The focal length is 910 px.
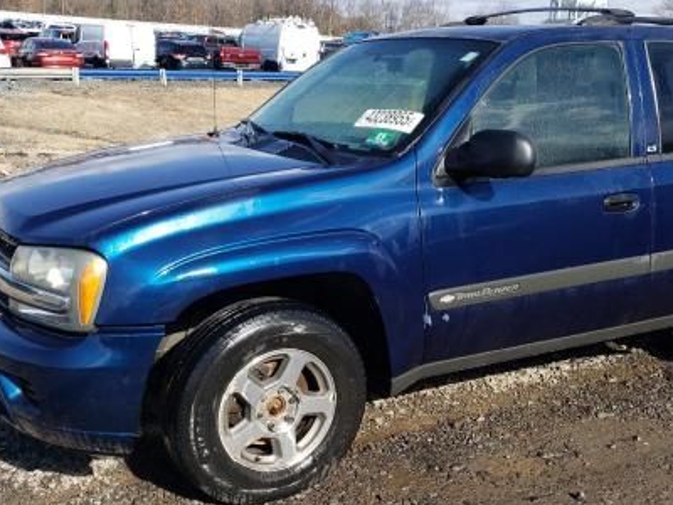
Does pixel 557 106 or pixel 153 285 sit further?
pixel 557 106

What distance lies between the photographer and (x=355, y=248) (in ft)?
11.4

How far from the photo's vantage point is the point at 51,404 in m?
3.24

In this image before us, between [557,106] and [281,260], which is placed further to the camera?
[557,106]

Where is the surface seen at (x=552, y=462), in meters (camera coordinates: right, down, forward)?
(0.95, 0.93, 3.92)

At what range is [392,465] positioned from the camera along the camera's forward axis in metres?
3.89

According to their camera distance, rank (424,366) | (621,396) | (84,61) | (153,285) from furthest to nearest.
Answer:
(84,61)
(621,396)
(424,366)
(153,285)

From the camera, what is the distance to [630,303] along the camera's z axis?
14.1 ft

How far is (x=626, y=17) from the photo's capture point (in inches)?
180

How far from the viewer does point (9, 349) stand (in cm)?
331

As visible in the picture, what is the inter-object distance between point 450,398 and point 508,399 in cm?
30

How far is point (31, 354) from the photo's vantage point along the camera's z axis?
10.7ft

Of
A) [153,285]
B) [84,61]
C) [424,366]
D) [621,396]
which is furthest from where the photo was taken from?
[84,61]

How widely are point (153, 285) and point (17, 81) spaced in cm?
2647

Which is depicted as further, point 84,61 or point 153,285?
point 84,61

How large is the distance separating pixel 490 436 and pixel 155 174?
1905mm

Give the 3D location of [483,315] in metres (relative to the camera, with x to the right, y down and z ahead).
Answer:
(0.63, 0.27, 3.85)

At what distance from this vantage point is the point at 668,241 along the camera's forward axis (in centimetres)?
430

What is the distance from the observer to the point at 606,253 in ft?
13.5

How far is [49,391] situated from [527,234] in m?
2.00

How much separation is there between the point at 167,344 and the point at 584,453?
194 cm

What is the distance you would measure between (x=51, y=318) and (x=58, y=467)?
2.88 ft

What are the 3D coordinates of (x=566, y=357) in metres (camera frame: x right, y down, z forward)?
(1.34, 0.61, 5.18)
